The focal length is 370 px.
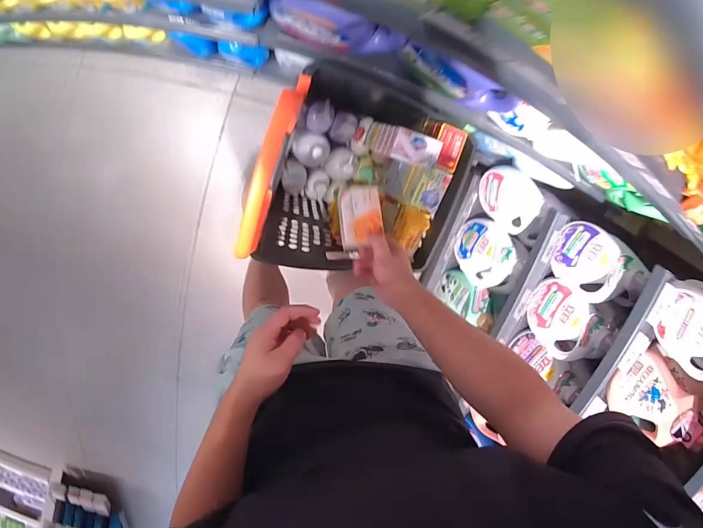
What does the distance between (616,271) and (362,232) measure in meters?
0.661

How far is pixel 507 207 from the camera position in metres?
1.159

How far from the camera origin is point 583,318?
858mm

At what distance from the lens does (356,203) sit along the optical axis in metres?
0.614

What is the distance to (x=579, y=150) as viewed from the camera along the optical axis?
778 mm

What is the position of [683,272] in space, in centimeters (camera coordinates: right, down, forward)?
(126.8, 1.3, 98.3)

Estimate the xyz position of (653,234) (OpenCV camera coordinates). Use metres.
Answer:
(1.098, -0.125, 1.013)

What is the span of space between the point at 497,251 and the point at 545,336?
0.325 metres

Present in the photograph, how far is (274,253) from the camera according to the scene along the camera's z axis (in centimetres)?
73.1

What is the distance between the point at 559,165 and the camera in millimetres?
863

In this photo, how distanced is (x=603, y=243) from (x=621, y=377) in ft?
1.173

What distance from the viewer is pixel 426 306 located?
515 millimetres

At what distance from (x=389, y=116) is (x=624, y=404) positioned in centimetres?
94.5

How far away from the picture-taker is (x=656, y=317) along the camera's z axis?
2.010ft

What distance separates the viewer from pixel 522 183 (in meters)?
1.094

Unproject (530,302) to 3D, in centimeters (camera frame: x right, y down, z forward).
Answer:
(53.3, 11.3, 100.5)

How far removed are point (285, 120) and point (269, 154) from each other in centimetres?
4.3
